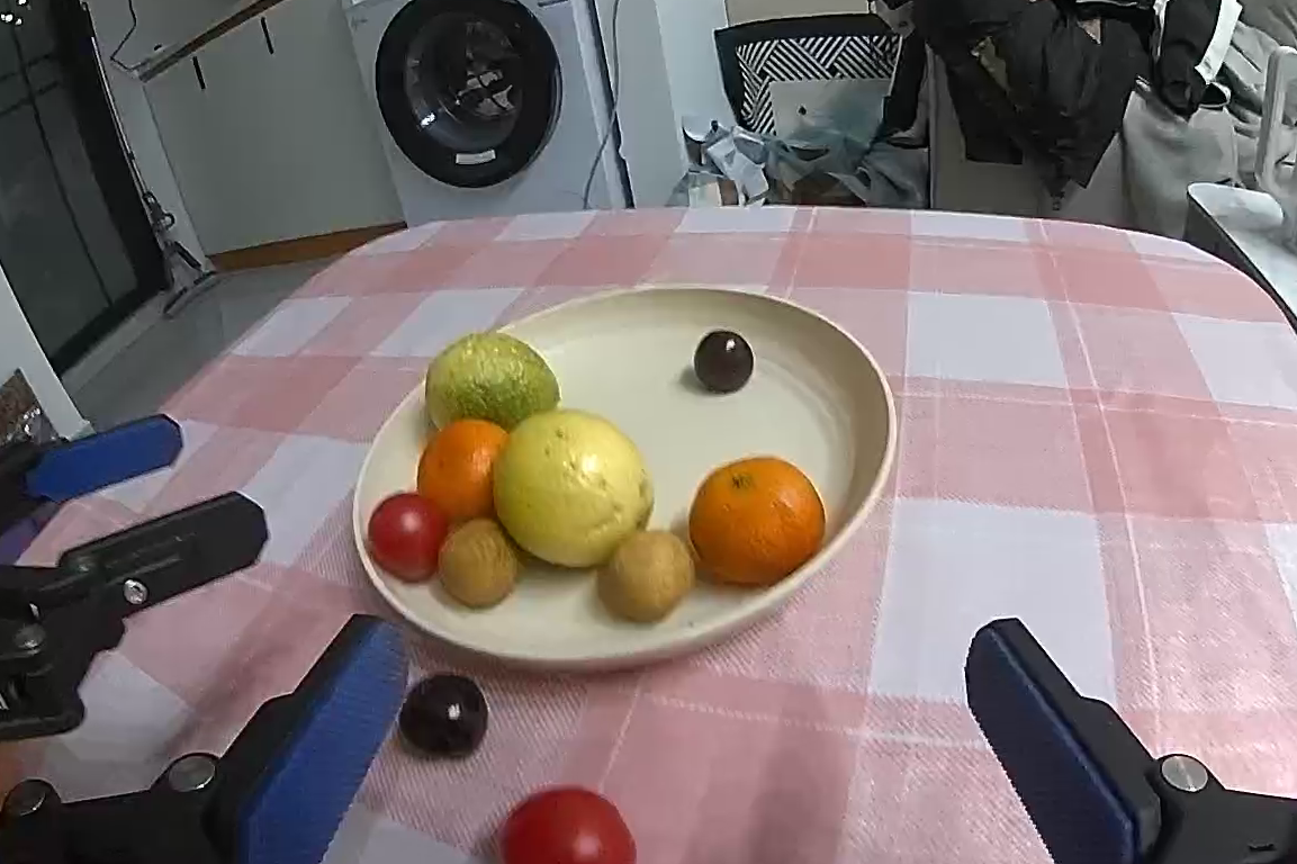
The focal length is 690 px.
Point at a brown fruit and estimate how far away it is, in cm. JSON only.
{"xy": [645, 575], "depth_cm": 20.9}
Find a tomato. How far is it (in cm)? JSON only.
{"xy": [564, 839], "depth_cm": 13.7}
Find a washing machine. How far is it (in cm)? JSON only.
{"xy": [470, 17], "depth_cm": 134.3}
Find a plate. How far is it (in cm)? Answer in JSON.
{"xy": [820, 407], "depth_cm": 29.7}
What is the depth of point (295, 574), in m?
0.245
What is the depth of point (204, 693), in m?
0.203
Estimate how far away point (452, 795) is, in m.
0.187
